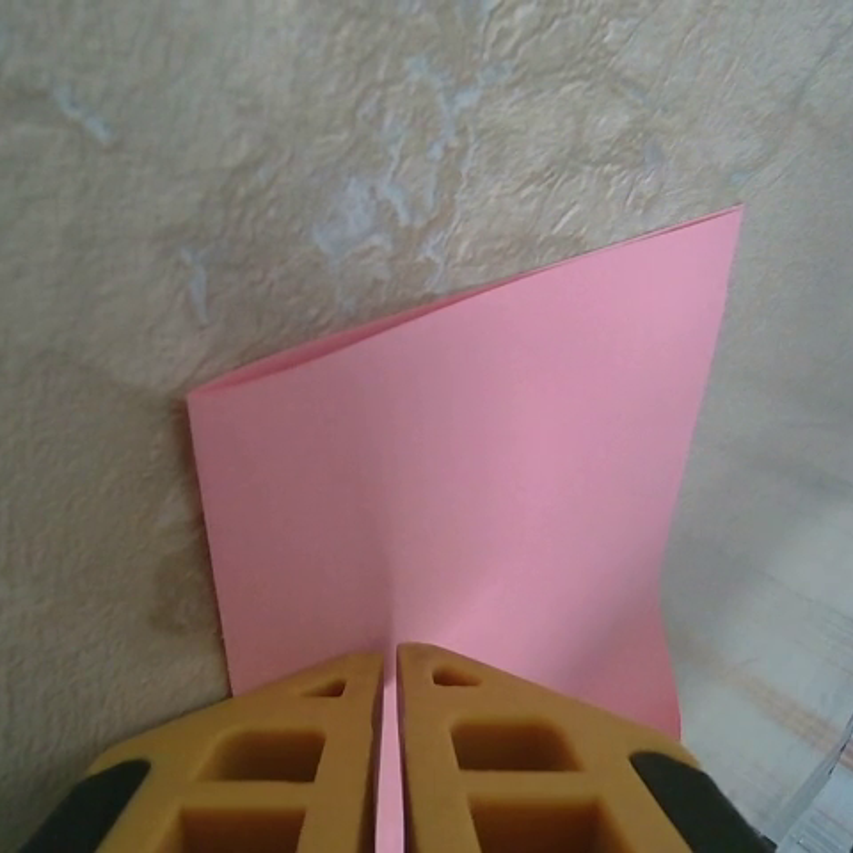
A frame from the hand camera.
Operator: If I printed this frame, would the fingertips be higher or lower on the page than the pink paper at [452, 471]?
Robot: Lower.
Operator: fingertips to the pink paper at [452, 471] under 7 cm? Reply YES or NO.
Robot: YES.
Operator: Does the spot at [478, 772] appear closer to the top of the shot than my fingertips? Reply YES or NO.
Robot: NO.
